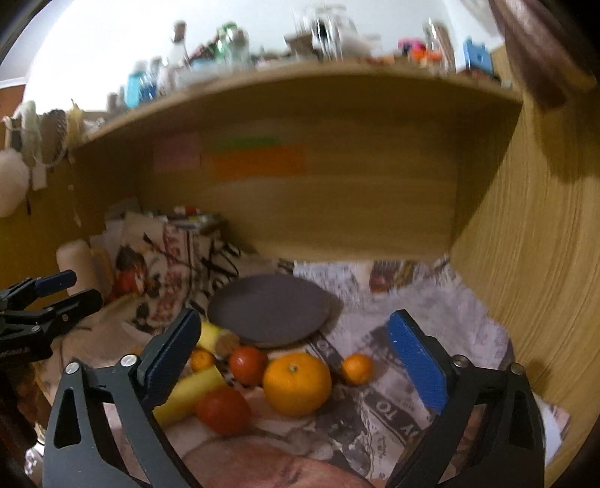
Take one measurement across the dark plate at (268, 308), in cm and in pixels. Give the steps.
Actual size ~ 18.8 cm
Opposite edges: (207, 310), (329, 310)
Size in the image = 329 - 207 = 122 px
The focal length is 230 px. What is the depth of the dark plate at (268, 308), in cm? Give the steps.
Distance from the camera = focal length * actual size / size in the image = 230 * 18.8 / 122 = 35.4 cm
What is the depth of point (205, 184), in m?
0.48
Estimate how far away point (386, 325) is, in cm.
31.6
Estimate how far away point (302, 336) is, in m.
0.28
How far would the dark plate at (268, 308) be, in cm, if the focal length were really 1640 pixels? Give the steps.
Distance from the camera = focal length * actual size / size in the image = 1640 * 18.8 / 122 = 252.7 cm
